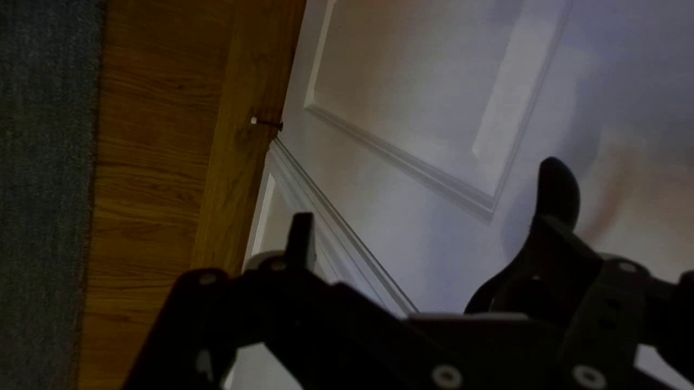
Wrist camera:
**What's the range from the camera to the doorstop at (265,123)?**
1.025 m

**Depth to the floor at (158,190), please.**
1.016 m

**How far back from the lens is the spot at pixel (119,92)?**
0.916 m

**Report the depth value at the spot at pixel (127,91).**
0.922 m

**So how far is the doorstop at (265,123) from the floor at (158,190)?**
0.324 m

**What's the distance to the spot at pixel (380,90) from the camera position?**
0.514 m

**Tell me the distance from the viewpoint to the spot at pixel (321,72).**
0.771 m

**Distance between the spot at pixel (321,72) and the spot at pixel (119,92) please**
0.498 m

